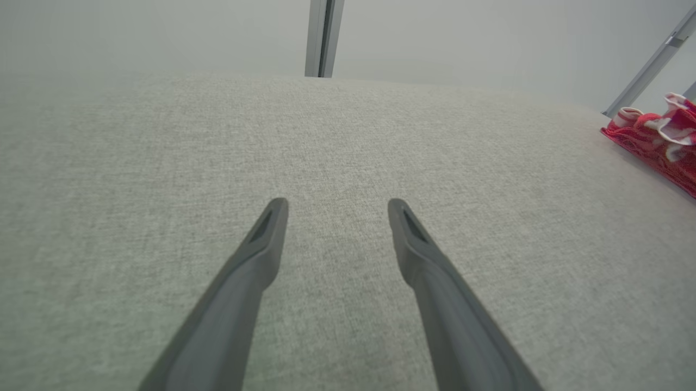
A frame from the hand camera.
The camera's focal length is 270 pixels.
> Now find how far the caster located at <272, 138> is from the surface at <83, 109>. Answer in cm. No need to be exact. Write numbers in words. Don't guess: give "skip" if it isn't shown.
skip
> The vertical post located at <322, 37> — depth? Answer in cm. No need to be exact. Write numbers in words. Don't guess: give "skip" if it isn't shown.
fifty-five centimetres
